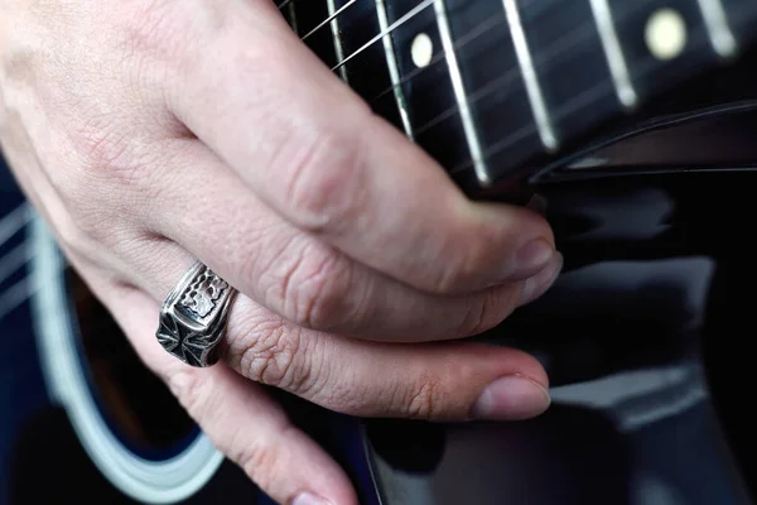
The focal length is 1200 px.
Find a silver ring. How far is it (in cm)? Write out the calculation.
Position in the image: (196, 316)
Opposite edges: (184, 361), (207, 268)
Size in pixels = √((207 − 184)² + (361 − 268)²) = 96 px
Actual size ≈ 1.9 cm
Depth = focal length × actual size ÷ size in pixels = 1200 × 1.9 ÷ 96 = 23.8 cm
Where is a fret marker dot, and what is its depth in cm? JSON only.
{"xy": [665, 34], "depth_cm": 17.1}
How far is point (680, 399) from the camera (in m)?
0.243
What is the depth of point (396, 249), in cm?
19.9
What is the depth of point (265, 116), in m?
0.197
